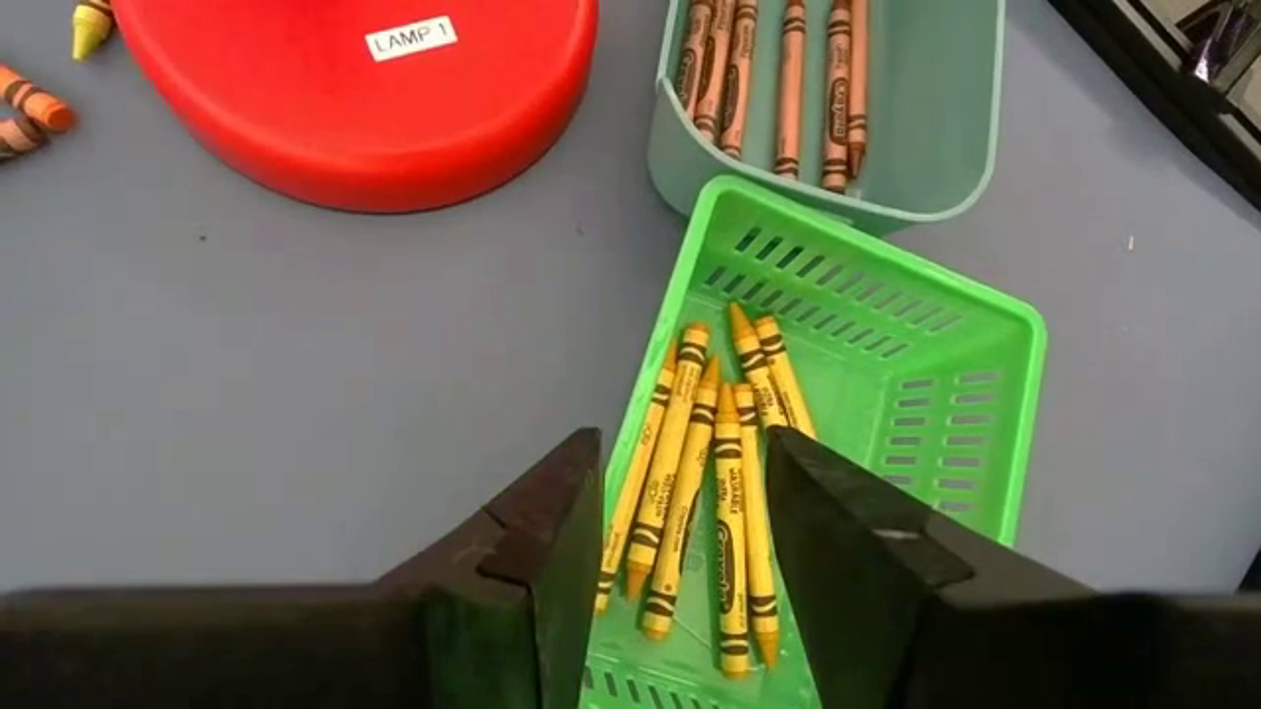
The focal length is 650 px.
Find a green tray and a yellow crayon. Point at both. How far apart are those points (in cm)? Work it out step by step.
Green tray: at (934, 85), depth ≈ 22.4 cm
Yellow crayon: at (666, 574), depth ≈ 19.7 cm
Gap across the image ≈ 18.8 cm
Depth gap = 22.4 − 19.7 = 2.7 cm
Total distance = √(gap across the image² + depth gap²) = √(18.8² + 2.7²) = 19.0 cm
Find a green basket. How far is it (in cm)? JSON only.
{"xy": [917, 347], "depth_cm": 21.8}
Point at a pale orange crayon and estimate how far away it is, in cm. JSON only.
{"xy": [791, 99], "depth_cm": 24.0}
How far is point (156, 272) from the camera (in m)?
0.191
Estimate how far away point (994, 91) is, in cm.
19.6
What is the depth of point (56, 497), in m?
0.175
